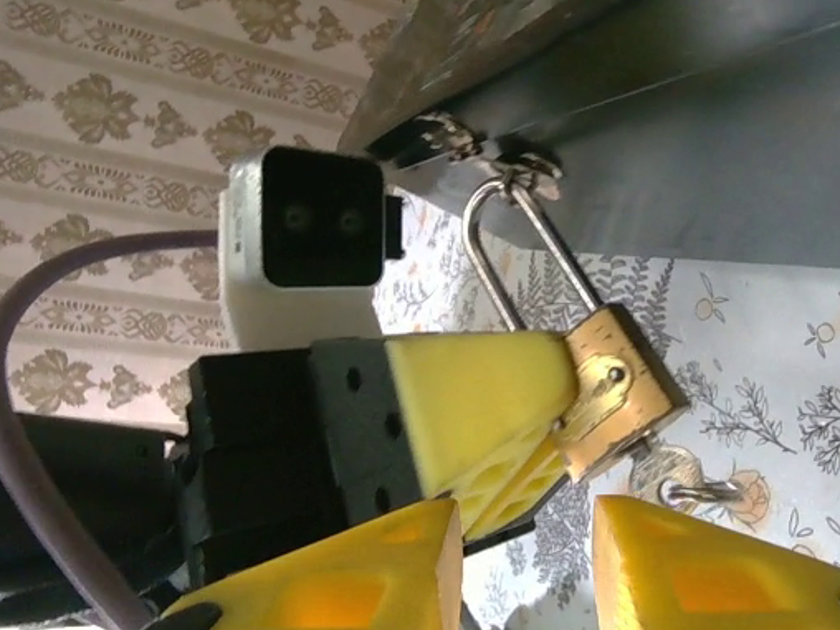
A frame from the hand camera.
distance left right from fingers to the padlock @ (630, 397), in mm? Right: 21mm.
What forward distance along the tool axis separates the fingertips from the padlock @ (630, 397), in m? 0.035m.
